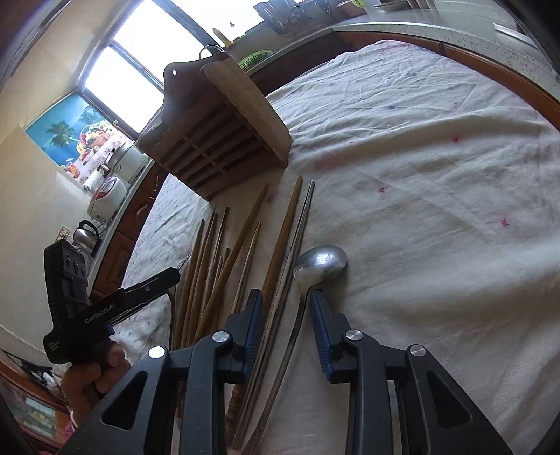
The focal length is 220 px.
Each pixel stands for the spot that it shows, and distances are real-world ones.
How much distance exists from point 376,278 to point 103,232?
1.63m

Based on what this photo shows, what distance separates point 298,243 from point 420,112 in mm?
171

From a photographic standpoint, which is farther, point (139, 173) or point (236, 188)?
point (139, 173)

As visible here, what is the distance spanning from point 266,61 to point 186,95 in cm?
103.0

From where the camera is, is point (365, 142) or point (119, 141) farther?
point (119, 141)

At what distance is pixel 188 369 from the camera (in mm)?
65

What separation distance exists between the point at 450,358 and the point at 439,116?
0.623 ft

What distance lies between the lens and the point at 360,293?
0.11 meters

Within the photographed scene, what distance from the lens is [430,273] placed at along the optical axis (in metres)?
0.09

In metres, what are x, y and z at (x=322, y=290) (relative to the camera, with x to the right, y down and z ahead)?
(0.021, 0.028, 0.117)

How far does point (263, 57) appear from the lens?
0.92m

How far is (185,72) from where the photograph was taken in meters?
0.18

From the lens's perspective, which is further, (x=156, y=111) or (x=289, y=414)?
(x=156, y=111)

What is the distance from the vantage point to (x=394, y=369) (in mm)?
64

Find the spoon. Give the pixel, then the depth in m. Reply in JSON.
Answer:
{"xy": [320, 262], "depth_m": 0.128}

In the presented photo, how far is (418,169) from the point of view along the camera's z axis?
0.412 feet

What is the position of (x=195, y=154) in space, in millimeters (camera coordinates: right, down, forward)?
(-103, -99, 220)

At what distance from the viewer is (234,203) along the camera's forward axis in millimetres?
244
